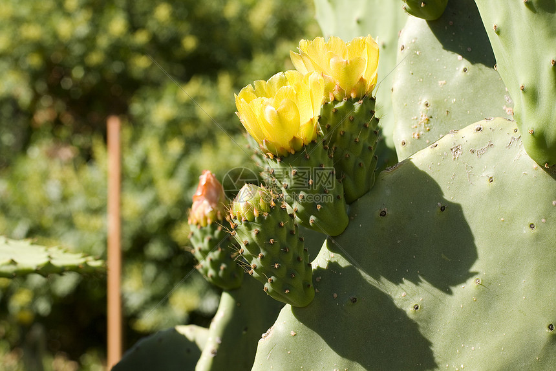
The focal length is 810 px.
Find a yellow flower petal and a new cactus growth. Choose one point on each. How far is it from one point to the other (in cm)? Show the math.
Yellow flower petal: pixel (280, 122), depth ~ 48.9 cm
New cactus growth: pixel (271, 245), depth ~ 50.1 cm
Difference in the image plane ~ 7.6 cm
Depth difference = 50.1 - 48.9 = 1.2 cm
Distance = sqrt(difference in the image plane**2 + depth difference**2) = sqrt(7.6**2 + 1.2**2) = 7.7 cm
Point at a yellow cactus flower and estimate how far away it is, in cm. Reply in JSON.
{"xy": [282, 111], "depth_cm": 48.7}
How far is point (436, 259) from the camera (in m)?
0.530
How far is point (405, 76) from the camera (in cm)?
65.7
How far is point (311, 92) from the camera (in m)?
0.502
